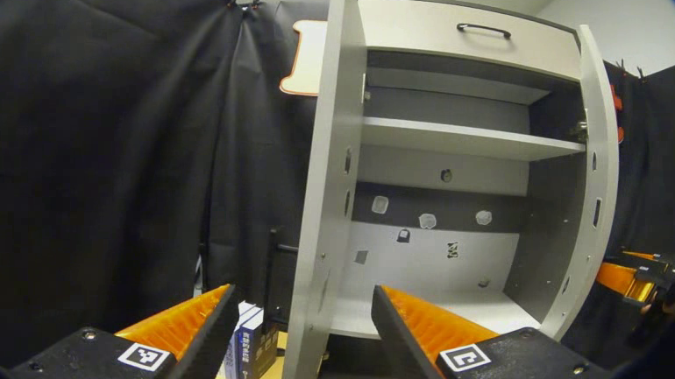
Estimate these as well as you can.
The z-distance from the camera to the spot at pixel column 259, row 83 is 752 millimeters.
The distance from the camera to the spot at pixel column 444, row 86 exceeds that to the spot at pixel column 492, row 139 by 137 millimeters.
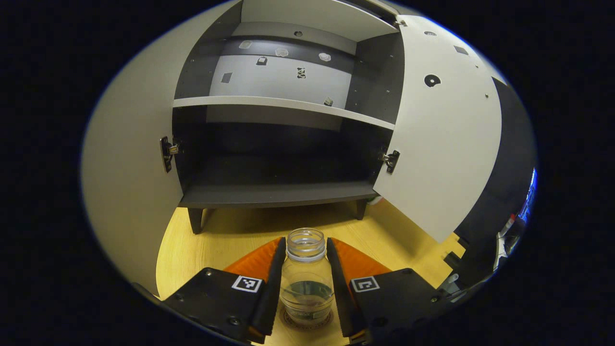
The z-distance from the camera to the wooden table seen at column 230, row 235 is 308 millimeters.
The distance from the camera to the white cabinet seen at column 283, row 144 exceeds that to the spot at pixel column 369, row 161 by 107 millimeters.
